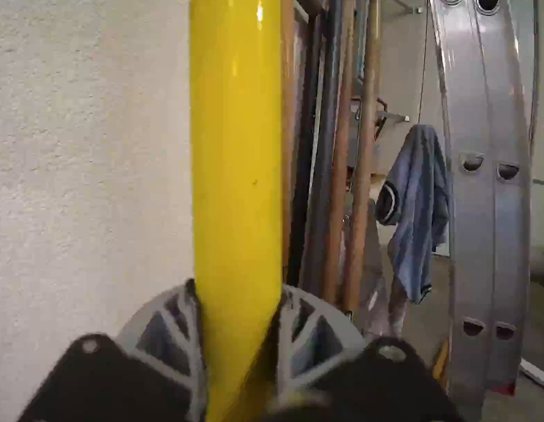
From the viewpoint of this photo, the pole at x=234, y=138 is 94mm away.
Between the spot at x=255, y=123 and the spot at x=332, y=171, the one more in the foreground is the spot at x=255, y=123.
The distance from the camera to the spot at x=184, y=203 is 417mm.
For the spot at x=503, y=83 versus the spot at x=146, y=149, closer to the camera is the spot at x=146, y=149.
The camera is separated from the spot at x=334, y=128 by 675mm.
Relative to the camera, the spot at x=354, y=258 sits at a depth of 697mm.
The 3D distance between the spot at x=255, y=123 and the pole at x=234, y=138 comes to 8mm.
